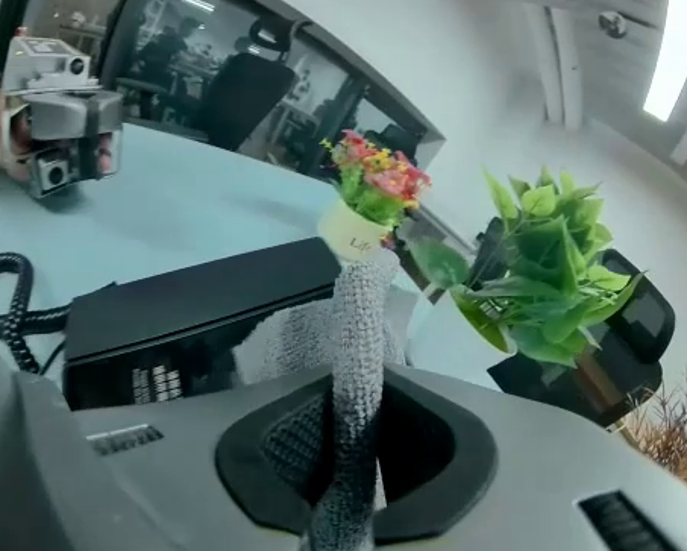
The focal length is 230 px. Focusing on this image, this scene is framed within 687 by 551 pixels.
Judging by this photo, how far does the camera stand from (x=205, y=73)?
1.128 metres

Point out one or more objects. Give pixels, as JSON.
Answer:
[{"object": "grey cloth", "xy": [363, 313]}]

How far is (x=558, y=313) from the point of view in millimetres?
172

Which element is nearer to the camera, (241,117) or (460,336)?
(460,336)

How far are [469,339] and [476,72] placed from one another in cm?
304.7

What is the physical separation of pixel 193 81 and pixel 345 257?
1.839 metres

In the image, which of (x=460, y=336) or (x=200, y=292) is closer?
(x=200, y=292)

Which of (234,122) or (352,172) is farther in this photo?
(234,122)

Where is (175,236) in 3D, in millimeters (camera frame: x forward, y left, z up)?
(245, 204, 42)

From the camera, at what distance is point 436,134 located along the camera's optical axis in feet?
7.317

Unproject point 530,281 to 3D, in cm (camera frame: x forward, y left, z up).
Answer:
(18.7, -18.3, -1.1)

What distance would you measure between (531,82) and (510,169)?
136.0cm

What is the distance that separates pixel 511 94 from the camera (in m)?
2.067

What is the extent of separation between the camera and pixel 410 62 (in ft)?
4.829

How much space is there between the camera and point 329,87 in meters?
1.589

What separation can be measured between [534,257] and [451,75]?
2.639 metres

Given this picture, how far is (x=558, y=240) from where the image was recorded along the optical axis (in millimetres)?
157

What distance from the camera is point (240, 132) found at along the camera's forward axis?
77.2 centimetres
